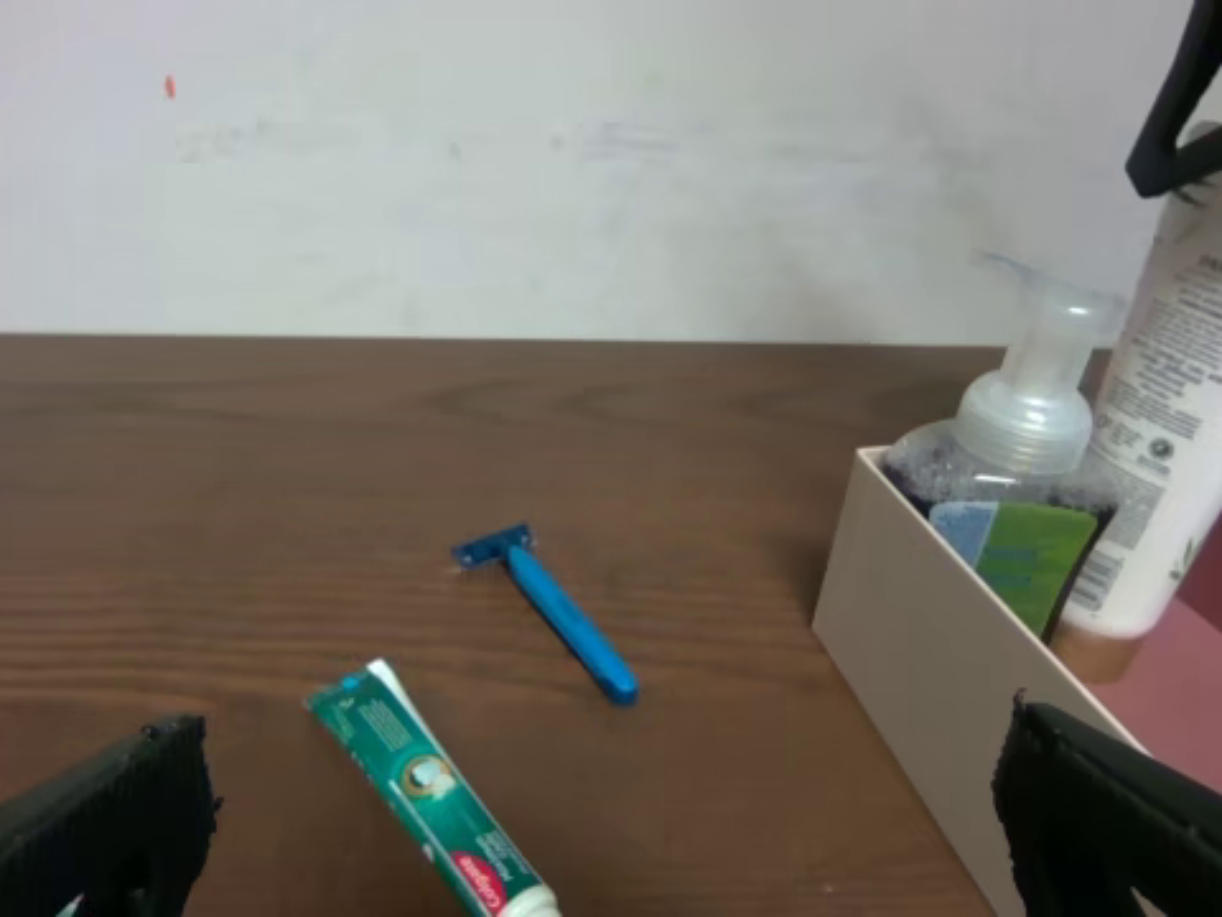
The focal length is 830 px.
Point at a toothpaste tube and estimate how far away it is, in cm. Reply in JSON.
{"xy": [365, 709], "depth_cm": 29.9}
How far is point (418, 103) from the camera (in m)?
0.526
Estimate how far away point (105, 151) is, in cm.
52.8
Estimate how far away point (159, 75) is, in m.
0.507
